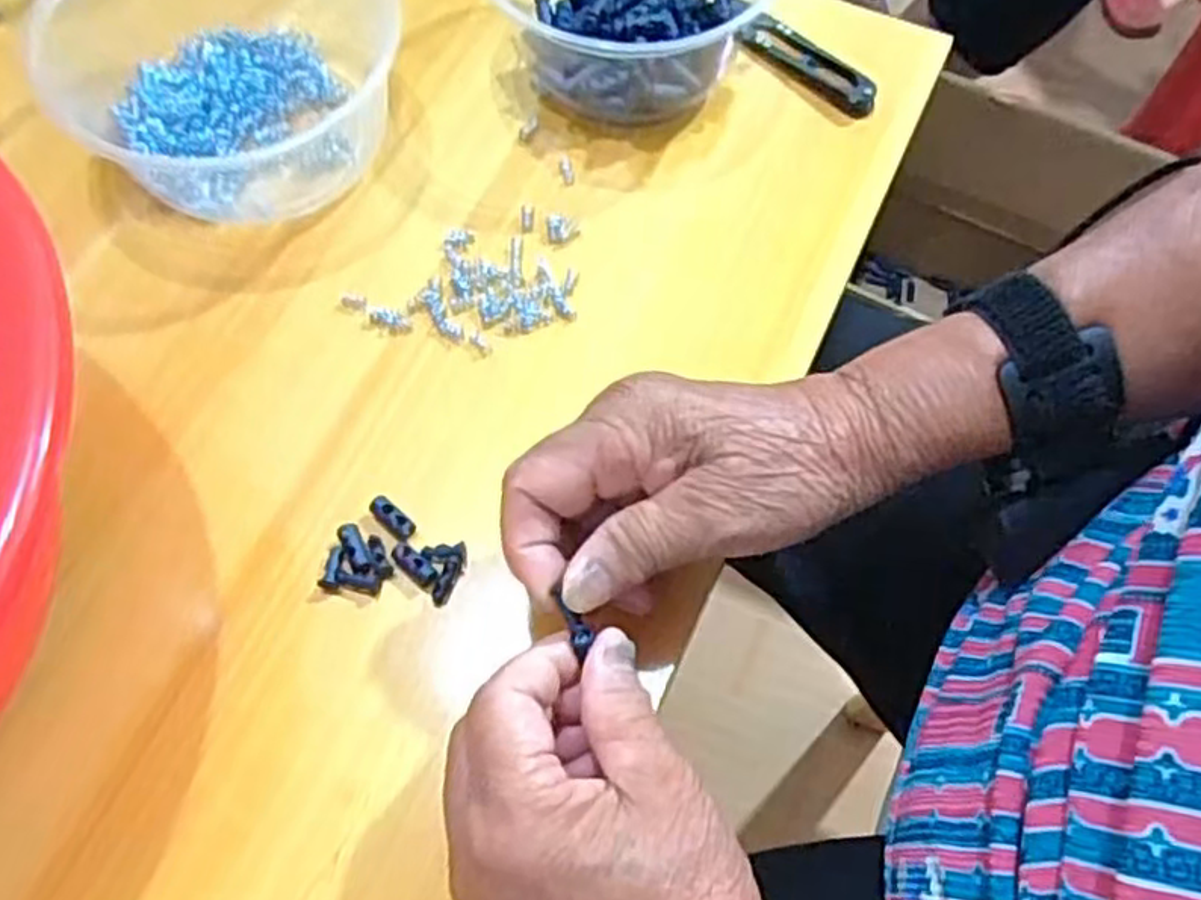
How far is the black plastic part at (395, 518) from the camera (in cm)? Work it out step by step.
Edges: (372, 500), (412, 537)
Physical size ≈ 2.1 cm
Size in pixels = √((412 - 372)² + (537 - 500)²) = 54 px
Focal length ≈ 960 px
Depth = focal length · physical size / size in pixels = 960 · 2.1 / 54 = 37.3 cm
